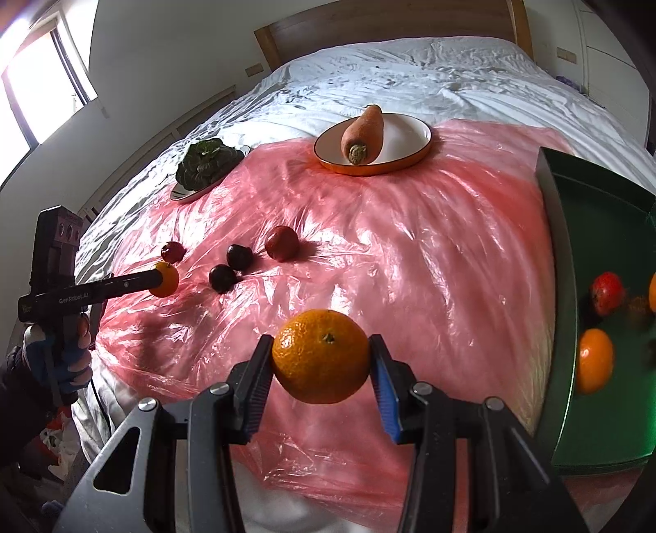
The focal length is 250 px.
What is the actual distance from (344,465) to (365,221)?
18.6 centimetres

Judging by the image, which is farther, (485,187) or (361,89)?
(361,89)

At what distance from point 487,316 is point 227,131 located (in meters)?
0.775

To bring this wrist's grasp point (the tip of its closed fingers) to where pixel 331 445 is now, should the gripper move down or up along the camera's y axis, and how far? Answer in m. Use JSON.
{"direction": "down", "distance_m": 0.060}

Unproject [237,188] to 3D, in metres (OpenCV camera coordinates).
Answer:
(-0.117, -0.122, 0.330)

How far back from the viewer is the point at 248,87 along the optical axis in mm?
1654

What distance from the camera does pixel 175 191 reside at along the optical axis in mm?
462

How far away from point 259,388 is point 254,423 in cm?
1.5

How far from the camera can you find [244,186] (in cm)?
32.9

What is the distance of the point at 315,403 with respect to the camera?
0.098 m

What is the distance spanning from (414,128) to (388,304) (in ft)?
0.982

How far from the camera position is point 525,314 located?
0.124 metres

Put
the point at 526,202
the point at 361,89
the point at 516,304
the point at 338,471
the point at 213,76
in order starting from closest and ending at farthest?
the point at 338,471 → the point at 516,304 → the point at 526,202 → the point at 361,89 → the point at 213,76

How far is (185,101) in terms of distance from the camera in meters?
1.326

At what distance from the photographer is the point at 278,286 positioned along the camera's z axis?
0.643 ft

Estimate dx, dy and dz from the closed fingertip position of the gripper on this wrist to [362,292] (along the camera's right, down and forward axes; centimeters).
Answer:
(2.8, -2.4, 4.3)

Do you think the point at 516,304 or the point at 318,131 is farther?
the point at 318,131

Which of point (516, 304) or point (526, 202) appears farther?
point (526, 202)

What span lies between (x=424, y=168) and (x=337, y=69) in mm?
1061

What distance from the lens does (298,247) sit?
0.231 meters

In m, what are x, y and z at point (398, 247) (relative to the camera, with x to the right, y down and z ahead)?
(0.058, -0.021, 0.181)

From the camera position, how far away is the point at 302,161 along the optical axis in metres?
0.335

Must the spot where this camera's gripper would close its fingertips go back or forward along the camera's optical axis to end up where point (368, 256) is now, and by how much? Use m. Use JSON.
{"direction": "forward", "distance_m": 0.059}

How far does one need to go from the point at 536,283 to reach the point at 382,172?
0.210 m

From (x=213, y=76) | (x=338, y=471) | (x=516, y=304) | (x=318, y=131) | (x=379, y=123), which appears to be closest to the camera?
(x=338, y=471)

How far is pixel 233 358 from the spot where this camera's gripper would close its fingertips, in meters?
0.082

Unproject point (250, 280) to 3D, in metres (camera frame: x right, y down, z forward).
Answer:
(-0.063, 0.005, 0.224)
